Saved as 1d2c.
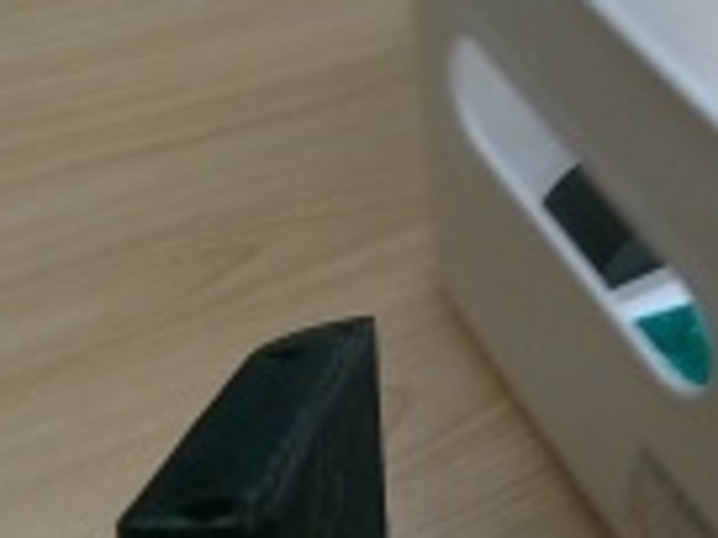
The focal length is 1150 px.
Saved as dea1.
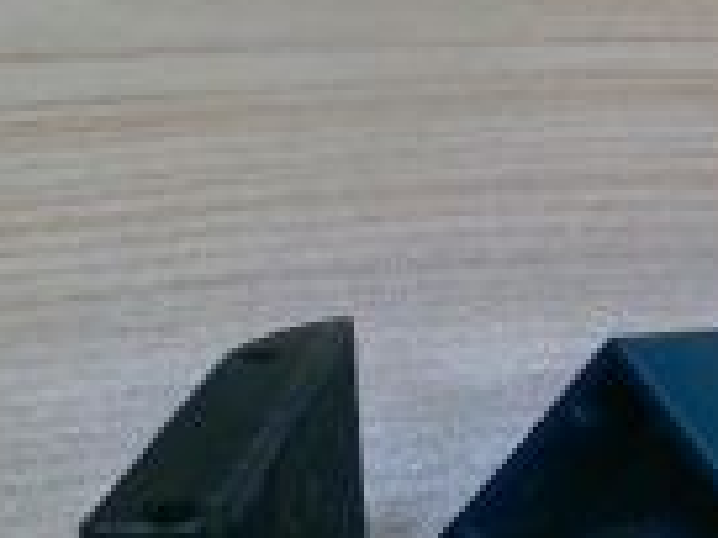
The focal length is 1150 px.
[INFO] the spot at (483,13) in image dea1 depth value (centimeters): 15
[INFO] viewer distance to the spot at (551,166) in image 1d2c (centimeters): 32
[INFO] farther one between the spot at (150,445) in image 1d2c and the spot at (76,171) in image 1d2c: spot at (76,171) in image 1d2c
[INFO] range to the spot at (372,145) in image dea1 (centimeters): 14
